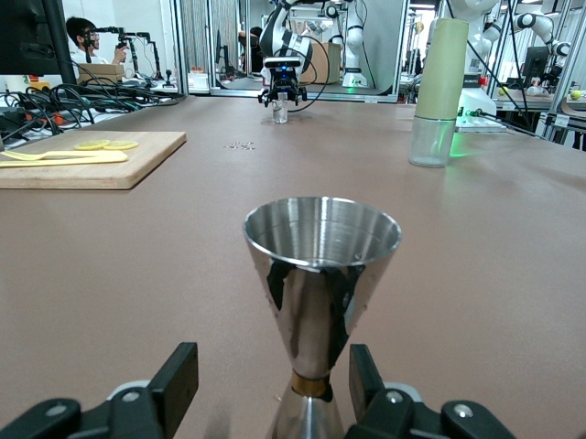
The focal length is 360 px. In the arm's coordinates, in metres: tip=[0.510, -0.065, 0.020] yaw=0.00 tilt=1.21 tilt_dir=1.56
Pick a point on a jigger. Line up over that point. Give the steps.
Jigger: pixel (322, 251)
Where the gripper would land: (275, 405)
Error right in the image ≈ 0.019 m
Error up in the image ≈ -0.011 m (measured parallel to the ground, though from here the point appears above the landing spot)
Image right, in the arm's axes = (cos(yaw), sin(yaw)) = (cos(0.00), sin(0.00)) = (1.000, 0.000)
Image up, in the arm's axes = (-sin(yaw), cos(yaw)) = (0.000, 1.000)
Move = error right × image right + error up × image up = 0.019 × (1.000, 0.000) + (-0.011) × (0.000, 1.000) = (0.019, -0.011) m
Goal = tip + move = (0.510, -0.065) + (0.019, -0.011) = (0.529, -0.076) m
Length of the move = √(0.019² + (-0.011)²) = 0.022 m
Lined up before the move (within 0.02 m)? 0.022 ≥ 0.02, so no
